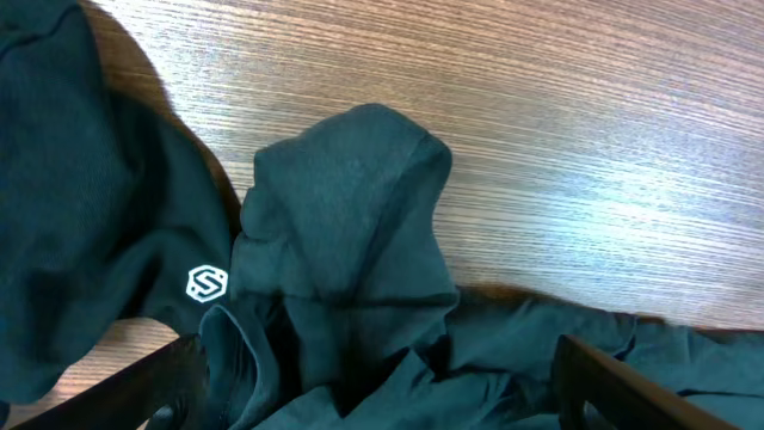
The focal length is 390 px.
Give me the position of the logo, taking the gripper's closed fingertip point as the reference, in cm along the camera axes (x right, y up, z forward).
(-7.6, 0.6, 7.6)

